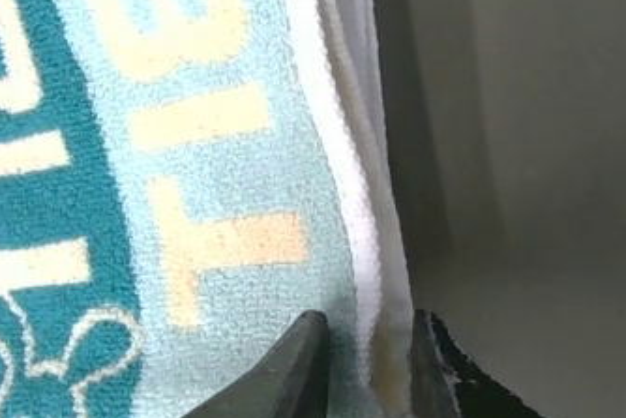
Find the left/right offset of the towel at (85, 154) relative to the tips of the gripper. Reply in plain English.
Should be 6.7 cm left.
How far must you still advance to be level with the towel at (85, 154)? Reply in plain English.
4.2 cm ahead.
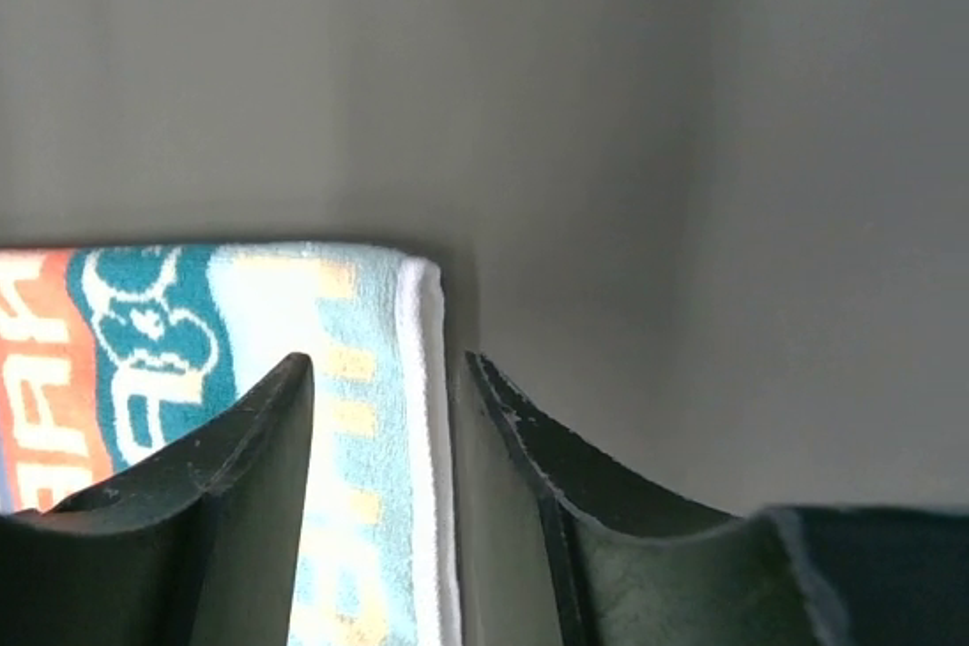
Find the left/right offset of the towel at (46, 367) relative to the tips of the gripper. Reply in plain English.
Should be 13.4 cm left.
How far must you still advance to be level with the towel at (46, 367)? Reply in plain English.
6.4 cm ahead.
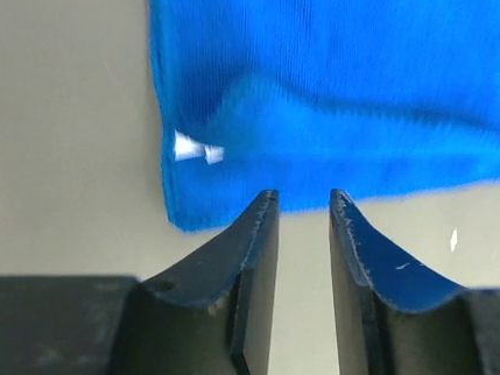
Find the left/right offset of the blue cloth at (399, 28) relative to the tips of the gripper. Reply in plain English.
Should be 4.1 cm right.
How far must you still advance to be level with the blue cloth at (399, 28)? Reply in plain English.
8.3 cm ahead.
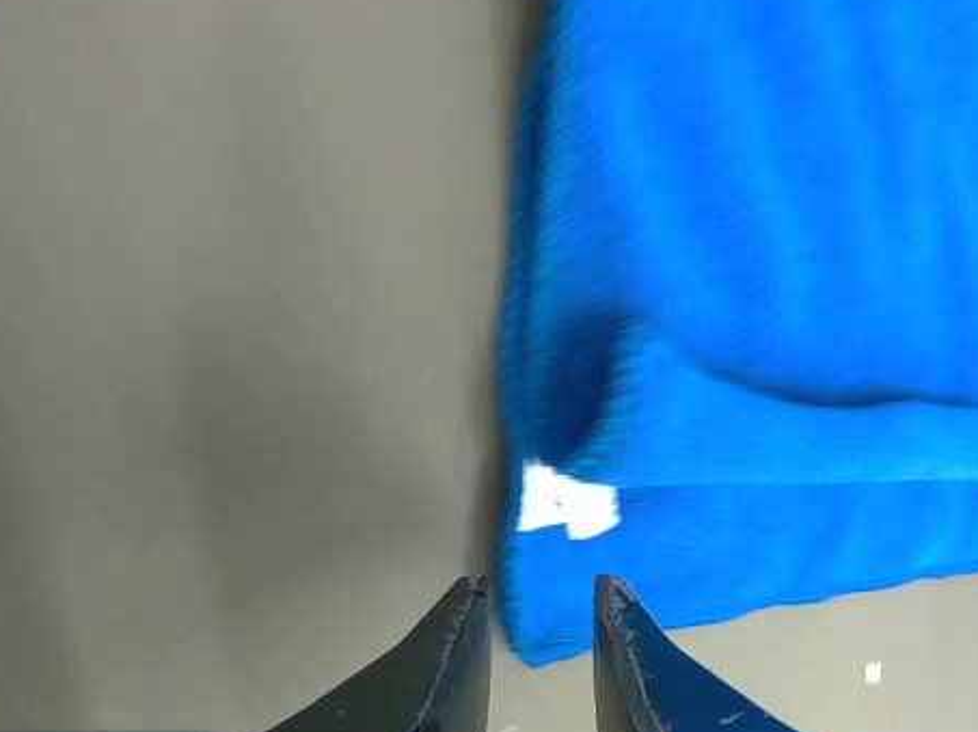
Find the left/right offset of the blue cloth at (851, 223) relative to the tips of the gripper. Reply in plain English.
Should be 7.7 cm right.
How far must you still advance to be level with the blue cloth at (851, 223)? Reply in plain English.
10.4 cm ahead.
